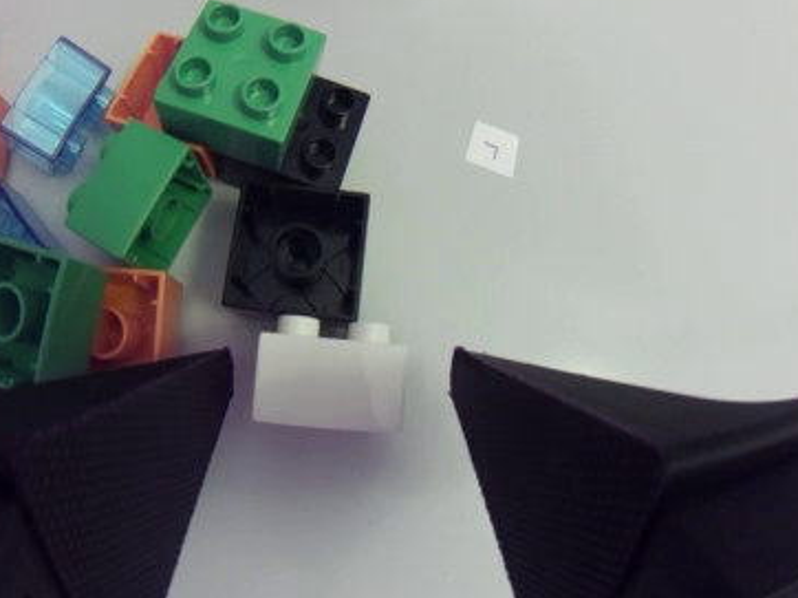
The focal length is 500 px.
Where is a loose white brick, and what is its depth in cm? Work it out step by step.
Pixel: (329, 382)
Opposite edges: (257, 368), (404, 381)
Span in pixels = √((404 - 257)² + (381 - 368)²) = 148 px
Actual span ≈ 3.1 cm
Distance = focal length · actual span / span in pixels = 500 · 3.1 / 148 = 10.5 cm
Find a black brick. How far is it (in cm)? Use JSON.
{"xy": [296, 257], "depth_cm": 12.1}
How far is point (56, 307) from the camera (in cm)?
8.6
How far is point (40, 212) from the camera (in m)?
0.137
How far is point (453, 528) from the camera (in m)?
0.120
